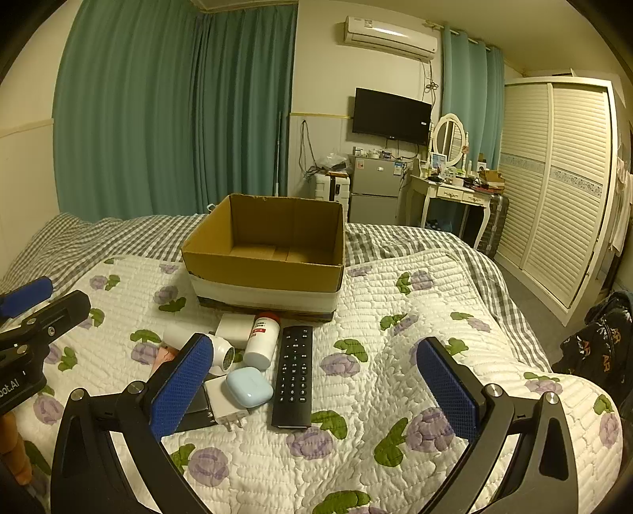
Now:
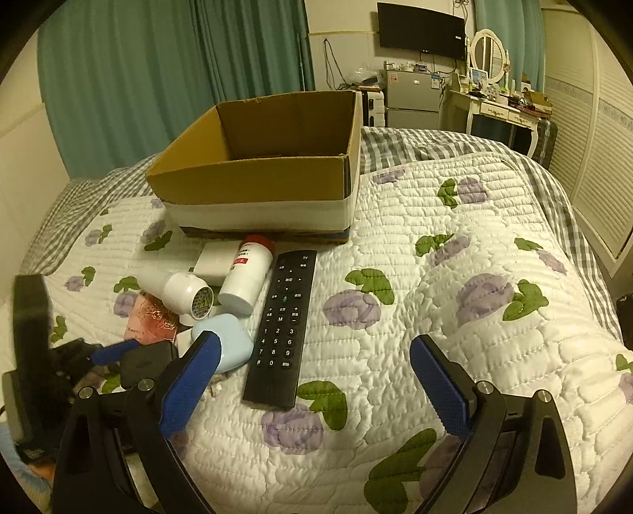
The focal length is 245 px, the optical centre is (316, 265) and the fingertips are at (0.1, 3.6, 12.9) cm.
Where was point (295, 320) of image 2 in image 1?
[305, 372]
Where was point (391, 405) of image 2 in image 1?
[375, 417]
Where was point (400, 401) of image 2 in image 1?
[380, 413]
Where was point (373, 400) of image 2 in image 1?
[362, 418]
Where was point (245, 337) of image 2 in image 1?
[267, 384]
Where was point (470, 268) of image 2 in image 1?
[418, 334]
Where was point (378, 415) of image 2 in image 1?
[367, 424]
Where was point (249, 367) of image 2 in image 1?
[273, 404]
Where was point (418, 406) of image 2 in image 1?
[392, 411]
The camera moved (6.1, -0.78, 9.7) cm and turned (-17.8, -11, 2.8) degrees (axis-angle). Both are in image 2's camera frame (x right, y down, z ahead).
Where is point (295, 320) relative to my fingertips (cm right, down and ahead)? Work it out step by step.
In image 1: (305, 372)
Lens distortion: small
Corrected for the turn = (305, 372) rotated by (17.8, 11, -2.8) degrees = (355, 290)
Disparity in x = 355 − 295 = 60 px
Pixels from centre = 355 − 316 = 39 px
Depth = (focal length × move right − pixels from centre × move ahead) ÷ disparity = (245 × 6.1 − 39 × 9.7) ÷ 60 = (1494.5 − 378.3) ÷ 60 = 1116.2 ÷ 60 = 18.6 cm
Right of the camera = (x − centre x) × depth ÷ focal length = (295 − 316) × 18.6 ÷ 245 = -1.6 cm
Down from the camera = (y − centre y) × depth ÷ focal length = (320 − 265) × 18.6 ÷ 245 = 4.2 cm
From the fingertips = (right, down, depth) − fingertips = (-1.6, 4.2, 18.6) − (0.1, 3.6, 12.9) = (-1.7, 0.6, 5.7) cm
Between the fingers? no
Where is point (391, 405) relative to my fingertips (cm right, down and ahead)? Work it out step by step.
In image 1: (375, 417)
Lens distortion: too large to triangulate
Depth by eye ≈ 13.3 cm
Right of the camera ≈ 4.8 cm
Down from the camera ≈ 9.0 cm
From the fingertips = (right, down, depth) − fingertips = (4.8, 9.0, 13.3) − (0.1, 3.6, 12.9) = (4.7, 5.4, 0.4) cm
Between the fingers? no
